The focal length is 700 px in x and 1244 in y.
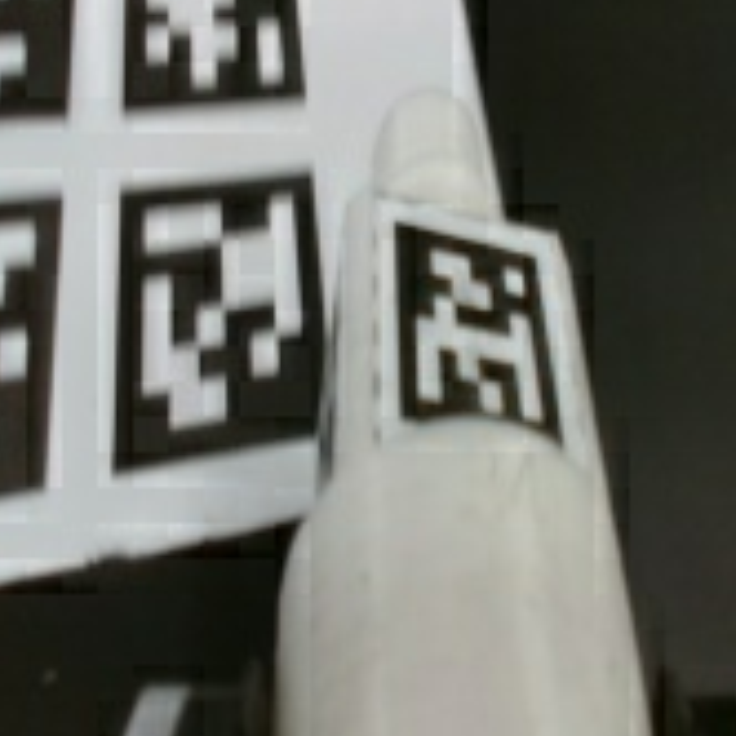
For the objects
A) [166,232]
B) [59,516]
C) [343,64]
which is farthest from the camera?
[343,64]

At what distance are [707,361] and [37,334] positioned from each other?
0.521 ft

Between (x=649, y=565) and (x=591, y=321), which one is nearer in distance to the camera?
(x=649, y=565)

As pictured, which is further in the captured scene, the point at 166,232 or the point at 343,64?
the point at 343,64

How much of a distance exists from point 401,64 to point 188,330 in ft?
0.244

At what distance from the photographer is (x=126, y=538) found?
5.79 inches

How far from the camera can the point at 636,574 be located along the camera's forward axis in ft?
0.496

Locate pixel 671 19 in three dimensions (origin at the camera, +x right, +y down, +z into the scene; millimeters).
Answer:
(96, -62, 215)

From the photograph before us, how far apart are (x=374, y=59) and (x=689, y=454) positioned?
10.2 cm

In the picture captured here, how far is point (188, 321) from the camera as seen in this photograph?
16.5 cm

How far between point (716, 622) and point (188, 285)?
5.00 inches

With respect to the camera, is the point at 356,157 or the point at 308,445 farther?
the point at 356,157

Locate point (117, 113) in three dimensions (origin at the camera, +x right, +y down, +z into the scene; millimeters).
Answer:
(-63, -36, 185)

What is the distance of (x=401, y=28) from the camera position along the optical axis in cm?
20.2

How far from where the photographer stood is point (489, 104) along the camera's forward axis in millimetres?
197

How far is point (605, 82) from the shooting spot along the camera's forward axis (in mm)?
204

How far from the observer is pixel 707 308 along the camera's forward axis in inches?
7.00

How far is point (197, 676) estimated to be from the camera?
0.455 feet

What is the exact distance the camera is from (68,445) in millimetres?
153

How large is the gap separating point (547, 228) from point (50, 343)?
121 millimetres

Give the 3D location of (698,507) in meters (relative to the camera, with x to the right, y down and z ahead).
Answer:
(0.077, 0.018, 0.158)

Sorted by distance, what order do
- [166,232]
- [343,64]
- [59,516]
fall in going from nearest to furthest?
[59,516] < [166,232] < [343,64]
